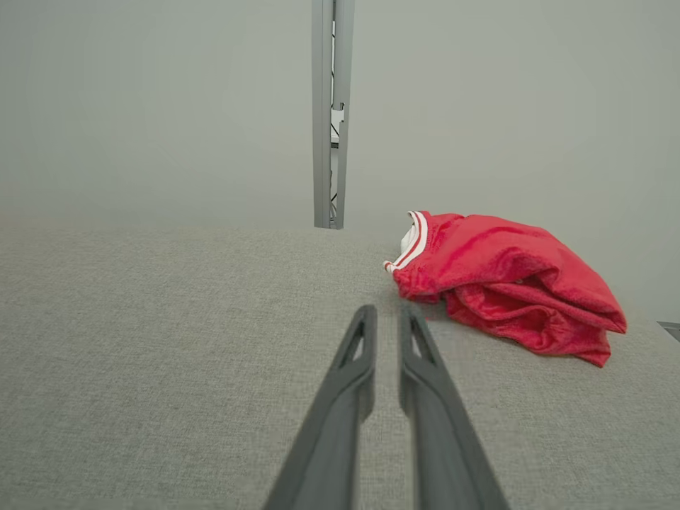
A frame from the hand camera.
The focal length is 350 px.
Can you tell how far point (x=284, y=54) is from the camera? 68.5 centimetres
In terms of depth, which comes first from the camera: the garment seen at (x=502, y=277) or point (x=546, y=388)? point (x=546, y=388)
Give the depth of point (x=198, y=460) relative to the camera. 19.0 centimetres
Point (x=105, y=450) is how far from the camera? 19.5 centimetres
Checking: how far is point (x=390, y=329) from my camera right now? 28.4 centimetres
Depth to point (x=261, y=218), please. 81.8 centimetres
Tell me how far into the scene point (x=617, y=22) sits, measured from the camera. 59.2 centimetres
